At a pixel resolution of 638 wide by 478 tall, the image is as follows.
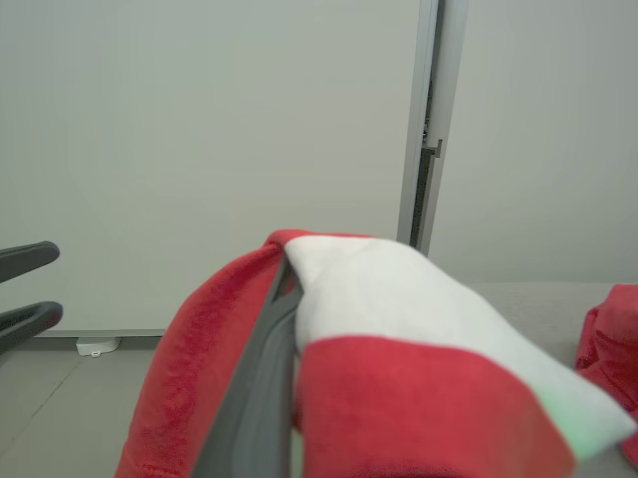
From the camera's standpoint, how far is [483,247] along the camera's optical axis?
70.7 centimetres

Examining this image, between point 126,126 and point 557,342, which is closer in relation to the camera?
point 557,342

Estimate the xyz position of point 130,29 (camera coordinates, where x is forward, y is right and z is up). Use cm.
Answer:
(50.5, -30.5, 34.0)

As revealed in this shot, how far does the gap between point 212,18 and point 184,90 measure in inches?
4.81

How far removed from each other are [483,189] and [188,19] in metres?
0.609

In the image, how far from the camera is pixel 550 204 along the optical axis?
0.667m

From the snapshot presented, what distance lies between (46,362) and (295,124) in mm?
820

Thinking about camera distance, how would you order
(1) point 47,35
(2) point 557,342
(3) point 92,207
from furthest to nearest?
(3) point 92,207 → (1) point 47,35 → (2) point 557,342

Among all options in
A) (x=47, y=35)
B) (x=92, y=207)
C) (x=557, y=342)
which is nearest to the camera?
(x=557, y=342)

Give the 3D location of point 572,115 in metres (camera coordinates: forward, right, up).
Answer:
(0.591, 0.467, 0.227)

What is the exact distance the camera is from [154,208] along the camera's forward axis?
632 mm

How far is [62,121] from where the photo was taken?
55.6cm

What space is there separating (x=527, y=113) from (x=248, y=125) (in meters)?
0.507

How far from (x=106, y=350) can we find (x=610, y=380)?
0.948 m

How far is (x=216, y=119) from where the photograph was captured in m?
0.571

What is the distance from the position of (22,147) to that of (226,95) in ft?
1.295

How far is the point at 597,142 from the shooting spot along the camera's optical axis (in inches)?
24.13

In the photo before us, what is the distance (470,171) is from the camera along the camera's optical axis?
0.632 meters

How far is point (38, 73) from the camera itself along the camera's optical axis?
52.1 cm

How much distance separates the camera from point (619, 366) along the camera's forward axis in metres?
0.224

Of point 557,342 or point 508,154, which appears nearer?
point 557,342

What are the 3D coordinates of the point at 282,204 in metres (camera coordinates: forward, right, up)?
(0.643, -0.074, 0.068)

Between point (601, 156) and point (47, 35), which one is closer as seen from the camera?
point (47, 35)
